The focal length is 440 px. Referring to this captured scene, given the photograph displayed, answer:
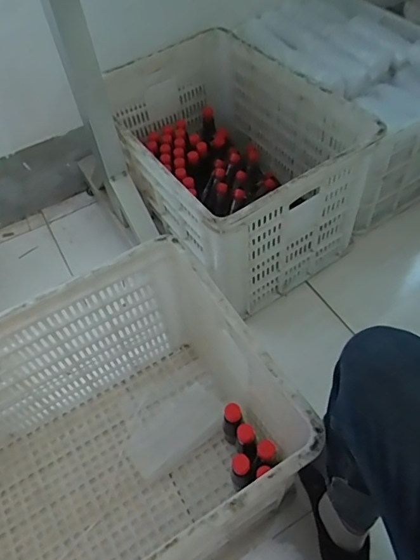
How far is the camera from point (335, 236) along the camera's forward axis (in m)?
1.026

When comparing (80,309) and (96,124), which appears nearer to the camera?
(80,309)

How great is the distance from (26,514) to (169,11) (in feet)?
4.707

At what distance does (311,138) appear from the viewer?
1.065m

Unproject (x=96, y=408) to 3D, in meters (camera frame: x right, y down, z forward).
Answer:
(-0.242, 0.272, 0.944)

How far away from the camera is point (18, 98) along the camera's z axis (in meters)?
1.116

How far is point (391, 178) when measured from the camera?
103.2 cm

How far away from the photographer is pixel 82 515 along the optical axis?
2.722ft

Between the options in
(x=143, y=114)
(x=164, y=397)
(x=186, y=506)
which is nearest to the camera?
(x=186, y=506)

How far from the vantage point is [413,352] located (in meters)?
0.480

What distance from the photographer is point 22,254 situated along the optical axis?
124.2cm

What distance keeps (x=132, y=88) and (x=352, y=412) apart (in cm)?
97.6

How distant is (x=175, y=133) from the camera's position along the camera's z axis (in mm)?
1228

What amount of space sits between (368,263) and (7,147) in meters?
1.016

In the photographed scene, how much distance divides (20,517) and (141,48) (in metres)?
1.455

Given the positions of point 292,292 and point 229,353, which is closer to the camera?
point 229,353

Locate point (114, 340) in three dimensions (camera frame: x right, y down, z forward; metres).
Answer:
(-0.188, 0.118, 0.875)

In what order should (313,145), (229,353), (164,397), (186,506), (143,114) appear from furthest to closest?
(143,114), (313,145), (164,397), (186,506), (229,353)

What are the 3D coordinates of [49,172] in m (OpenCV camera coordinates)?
(-0.455, -0.305, 1.263)

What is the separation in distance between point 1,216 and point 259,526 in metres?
1.050

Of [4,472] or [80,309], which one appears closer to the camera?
[80,309]

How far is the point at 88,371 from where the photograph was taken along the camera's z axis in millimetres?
911

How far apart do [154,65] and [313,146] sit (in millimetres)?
451
